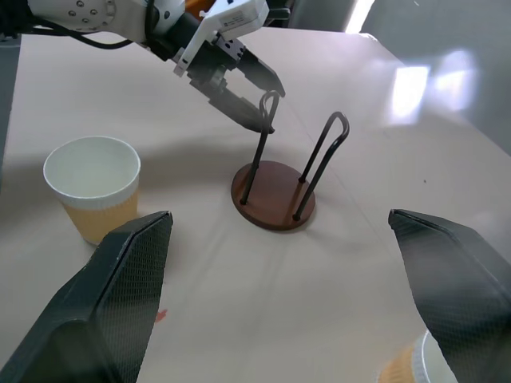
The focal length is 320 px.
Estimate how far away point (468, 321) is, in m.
0.068
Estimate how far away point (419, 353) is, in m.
0.227
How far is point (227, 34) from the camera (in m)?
0.292
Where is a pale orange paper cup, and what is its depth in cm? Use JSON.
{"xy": [91, 173], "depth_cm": 28.4}
